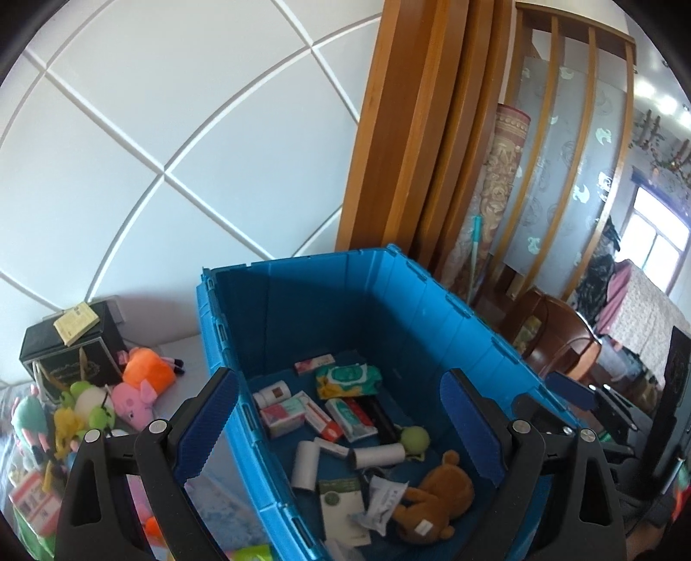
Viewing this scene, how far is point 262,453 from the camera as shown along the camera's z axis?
0.648 ft

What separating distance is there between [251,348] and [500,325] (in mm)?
1093

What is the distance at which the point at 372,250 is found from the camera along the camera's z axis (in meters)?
0.58

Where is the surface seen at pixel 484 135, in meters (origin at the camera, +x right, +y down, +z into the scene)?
(0.478, -0.535, 0.676)

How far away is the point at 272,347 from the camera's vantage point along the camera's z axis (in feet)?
1.89

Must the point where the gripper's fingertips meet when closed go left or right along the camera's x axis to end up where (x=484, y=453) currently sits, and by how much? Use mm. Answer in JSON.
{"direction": "right", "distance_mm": 49}

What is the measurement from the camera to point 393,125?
0.53 m

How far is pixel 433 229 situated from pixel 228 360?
0.74 m

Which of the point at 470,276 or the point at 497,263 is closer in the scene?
the point at 470,276

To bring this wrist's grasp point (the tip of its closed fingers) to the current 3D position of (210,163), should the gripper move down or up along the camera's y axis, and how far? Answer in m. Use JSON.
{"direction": "up", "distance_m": 0.314}

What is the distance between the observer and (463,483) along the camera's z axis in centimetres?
36.4

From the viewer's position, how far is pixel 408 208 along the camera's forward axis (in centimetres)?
67.5

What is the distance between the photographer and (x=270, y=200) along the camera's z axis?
608mm

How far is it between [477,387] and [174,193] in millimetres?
709

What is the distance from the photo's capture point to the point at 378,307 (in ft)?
2.08

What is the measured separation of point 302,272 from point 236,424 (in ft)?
1.10

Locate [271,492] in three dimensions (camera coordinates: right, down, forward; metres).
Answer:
(-0.056, 0.161, 0.168)

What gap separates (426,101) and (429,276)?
43.7cm

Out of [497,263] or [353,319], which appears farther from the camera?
[497,263]

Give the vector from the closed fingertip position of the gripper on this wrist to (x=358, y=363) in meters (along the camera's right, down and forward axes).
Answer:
(0.048, 0.145, 0.563)

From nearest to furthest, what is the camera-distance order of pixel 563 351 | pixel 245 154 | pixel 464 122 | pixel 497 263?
pixel 245 154
pixel 464 122
pixel 563 351
pixel 497 263

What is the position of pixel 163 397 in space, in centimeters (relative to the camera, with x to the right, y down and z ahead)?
(-41.1, 23.7, 48.7)

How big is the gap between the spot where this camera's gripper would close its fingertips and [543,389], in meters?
0.38

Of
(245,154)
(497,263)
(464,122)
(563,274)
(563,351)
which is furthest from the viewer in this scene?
(497,263)

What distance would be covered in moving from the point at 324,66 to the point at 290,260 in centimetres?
47.7

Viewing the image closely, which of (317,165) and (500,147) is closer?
(317,165)

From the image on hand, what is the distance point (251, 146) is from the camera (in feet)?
1.63
